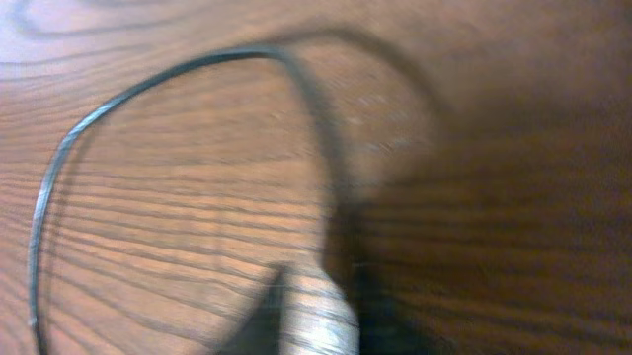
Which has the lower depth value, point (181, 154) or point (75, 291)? point (181, 154)
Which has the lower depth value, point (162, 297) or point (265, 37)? point (265, 37)
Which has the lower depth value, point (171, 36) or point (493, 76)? point (493, 76)
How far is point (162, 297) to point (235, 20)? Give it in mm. 130
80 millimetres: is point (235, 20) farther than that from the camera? yep
